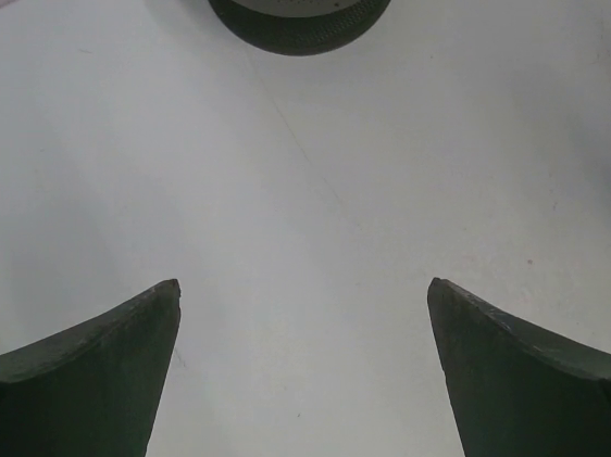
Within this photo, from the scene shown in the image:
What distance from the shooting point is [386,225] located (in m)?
0.394

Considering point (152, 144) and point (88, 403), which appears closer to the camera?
point (88, 403)

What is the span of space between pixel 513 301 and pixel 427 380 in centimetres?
10.8

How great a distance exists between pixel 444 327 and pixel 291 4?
0.315m

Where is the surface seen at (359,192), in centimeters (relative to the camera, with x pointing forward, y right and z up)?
(39.8, 5.0, 3.4)

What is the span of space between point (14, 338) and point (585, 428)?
45.4 cm

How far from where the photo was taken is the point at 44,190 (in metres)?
0.401

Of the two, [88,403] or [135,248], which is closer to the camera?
[88,403]

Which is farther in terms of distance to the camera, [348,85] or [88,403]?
[348,85]

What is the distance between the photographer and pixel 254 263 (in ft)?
1.286

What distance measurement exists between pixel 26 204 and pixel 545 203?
489mm

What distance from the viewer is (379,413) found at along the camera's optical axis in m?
0.378

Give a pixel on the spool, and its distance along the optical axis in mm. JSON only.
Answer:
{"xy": [298, 12], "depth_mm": 356}

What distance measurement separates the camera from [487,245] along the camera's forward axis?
0.391 m

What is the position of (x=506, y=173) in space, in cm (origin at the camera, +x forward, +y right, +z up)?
(39.8, 18.9, 5.3)

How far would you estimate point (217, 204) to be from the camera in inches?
15.67

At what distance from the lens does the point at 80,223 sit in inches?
15.64

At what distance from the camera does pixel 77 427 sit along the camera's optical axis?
0.273 ft
